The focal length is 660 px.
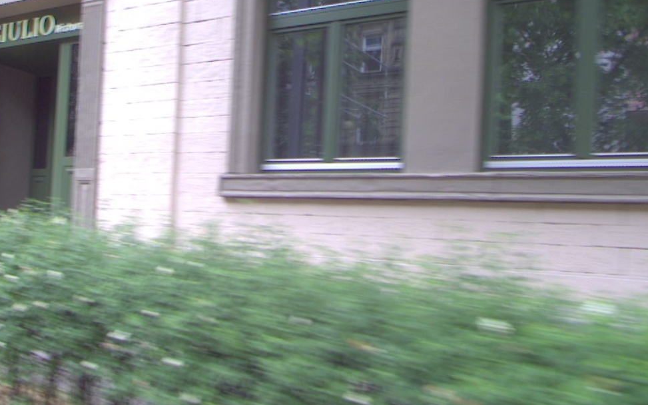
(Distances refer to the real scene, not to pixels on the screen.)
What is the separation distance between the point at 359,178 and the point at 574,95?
170cm

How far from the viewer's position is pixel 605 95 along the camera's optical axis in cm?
515

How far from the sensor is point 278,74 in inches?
247

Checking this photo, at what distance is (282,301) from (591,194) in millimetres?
3150

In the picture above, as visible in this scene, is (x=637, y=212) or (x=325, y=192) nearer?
(x=637, y=212)

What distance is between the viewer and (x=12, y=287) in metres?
2.53

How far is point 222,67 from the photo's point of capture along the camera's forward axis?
5.94 metres

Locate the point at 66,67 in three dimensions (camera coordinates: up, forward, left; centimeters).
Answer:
(147, 716, 290)

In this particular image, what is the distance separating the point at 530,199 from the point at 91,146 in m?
4.11

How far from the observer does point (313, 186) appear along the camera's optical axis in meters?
5.40

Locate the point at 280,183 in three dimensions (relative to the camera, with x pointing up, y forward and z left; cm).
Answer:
(15, 553, 37)

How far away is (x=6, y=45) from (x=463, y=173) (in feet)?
18.7

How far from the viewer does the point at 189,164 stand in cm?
601

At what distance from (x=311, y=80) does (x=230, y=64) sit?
31.7 inches

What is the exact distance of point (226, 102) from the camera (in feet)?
19.3

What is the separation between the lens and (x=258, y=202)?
5697mm

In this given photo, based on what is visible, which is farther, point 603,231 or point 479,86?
point 479,86

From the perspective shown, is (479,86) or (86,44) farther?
(86,44)

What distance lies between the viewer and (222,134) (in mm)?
5899

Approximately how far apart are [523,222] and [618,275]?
668 millimetres

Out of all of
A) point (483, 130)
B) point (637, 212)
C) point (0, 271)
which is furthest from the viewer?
point (483, 130)

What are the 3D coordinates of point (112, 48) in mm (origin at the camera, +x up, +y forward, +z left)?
(1489, 6414, 2121)

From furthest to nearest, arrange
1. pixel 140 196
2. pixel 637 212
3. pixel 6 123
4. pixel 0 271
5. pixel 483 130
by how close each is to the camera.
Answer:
pixel 6 123 > pixel 140 196 > pixel 483 130 > pixel 637 212 > pixel 0 271
